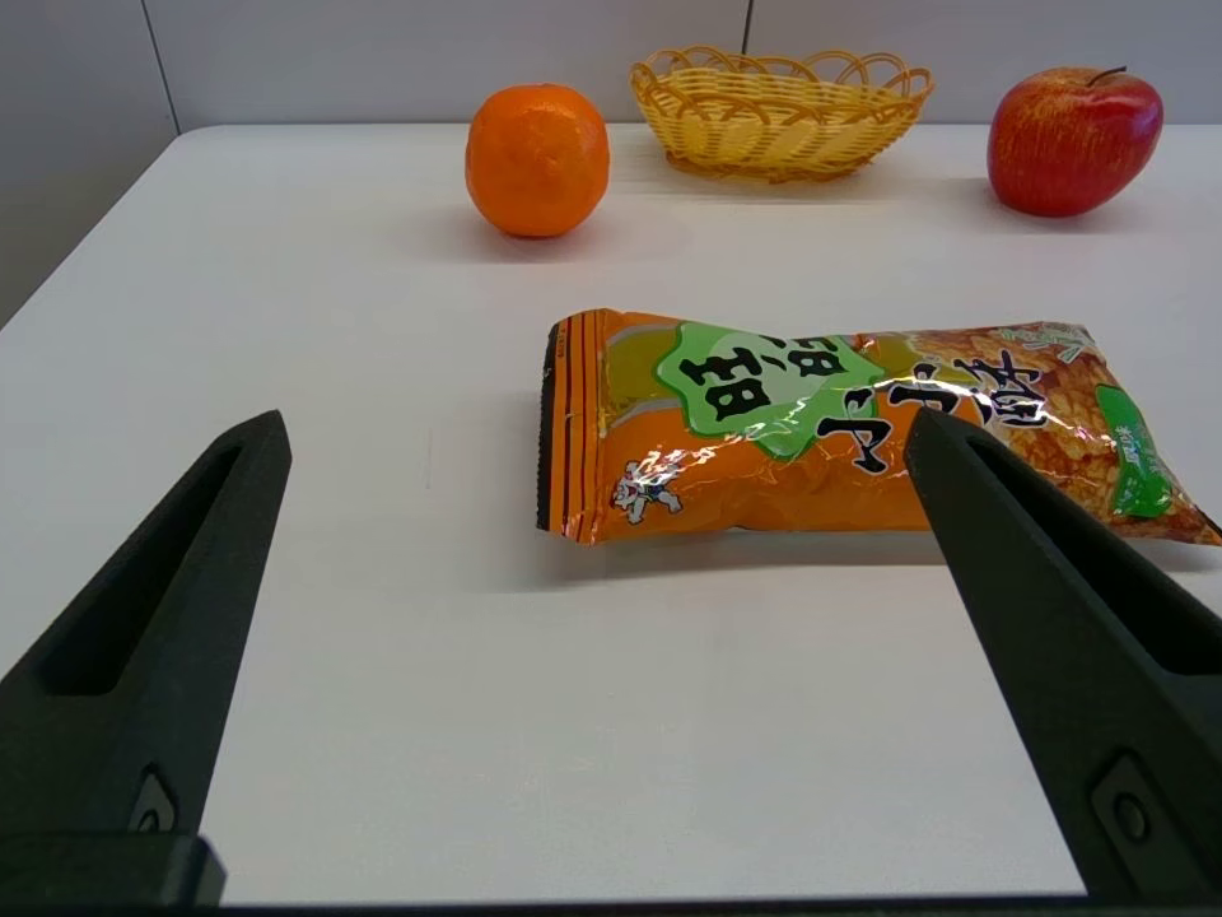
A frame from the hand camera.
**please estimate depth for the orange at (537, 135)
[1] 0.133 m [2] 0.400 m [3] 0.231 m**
[2] 0.400 m

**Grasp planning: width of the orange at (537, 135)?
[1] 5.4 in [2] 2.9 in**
[2] 2.9 in

